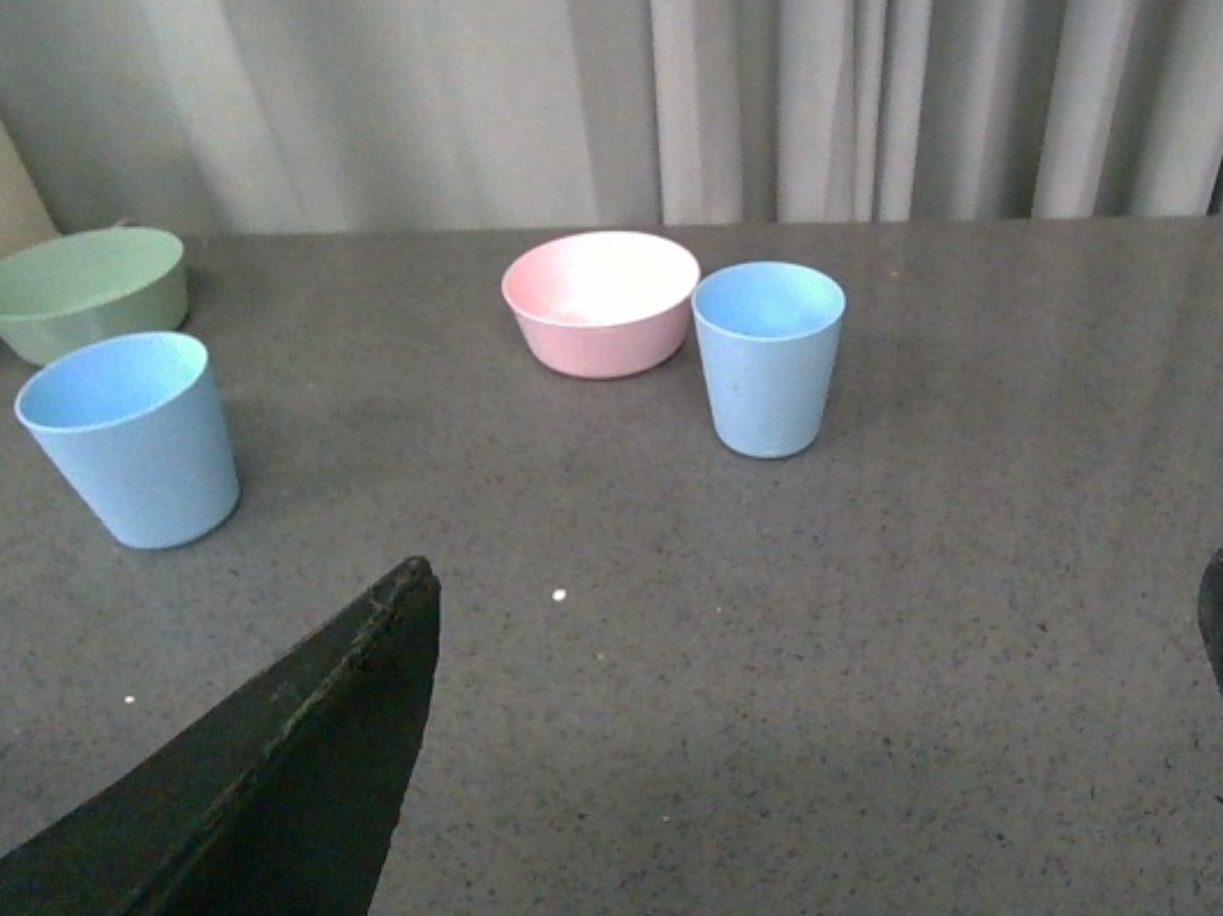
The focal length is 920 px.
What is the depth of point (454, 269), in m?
0.670
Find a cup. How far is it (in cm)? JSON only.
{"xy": [130, 475], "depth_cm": 40.0}
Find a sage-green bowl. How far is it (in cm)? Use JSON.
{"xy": [79, 267], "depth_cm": 62.2}
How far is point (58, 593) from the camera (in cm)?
40.9
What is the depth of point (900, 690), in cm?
36.5
